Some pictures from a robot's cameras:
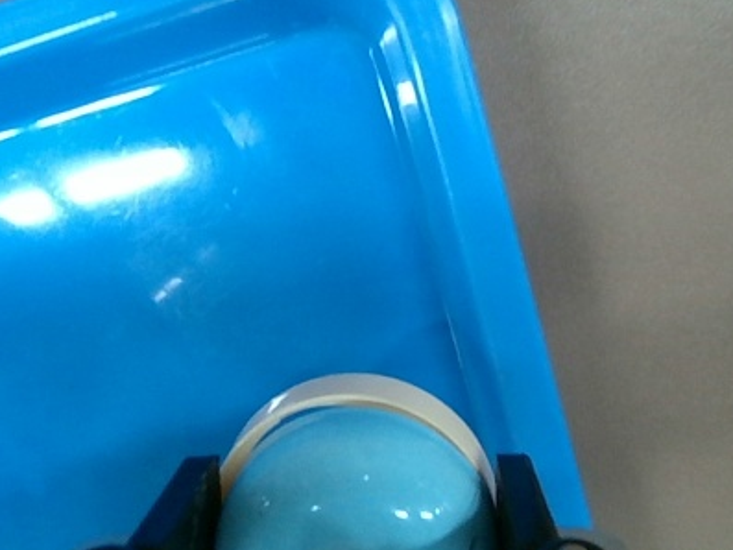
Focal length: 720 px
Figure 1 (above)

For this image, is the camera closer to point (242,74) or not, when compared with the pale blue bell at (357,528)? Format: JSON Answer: {"value": false}
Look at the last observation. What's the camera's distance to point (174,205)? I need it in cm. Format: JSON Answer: {"value_cm": 20.4}
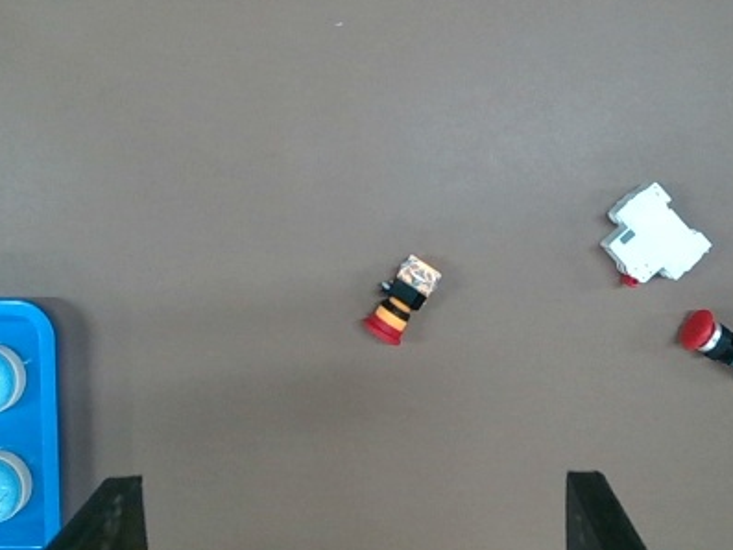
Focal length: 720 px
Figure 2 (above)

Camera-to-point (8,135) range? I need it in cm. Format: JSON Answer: {"value_cm": 67.1}
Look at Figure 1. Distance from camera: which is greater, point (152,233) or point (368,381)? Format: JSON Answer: {"value": "point (152,233)"}
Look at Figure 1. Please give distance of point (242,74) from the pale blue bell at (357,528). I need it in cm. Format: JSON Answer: {"value_cm": 12.2}
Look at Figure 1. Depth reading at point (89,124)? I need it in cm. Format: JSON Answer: {"value_cm": 20.4}
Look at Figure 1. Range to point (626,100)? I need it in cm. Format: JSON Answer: {"value_cm": 18.0}
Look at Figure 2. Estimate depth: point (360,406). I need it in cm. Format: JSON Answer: {"value_cm": 66.5}
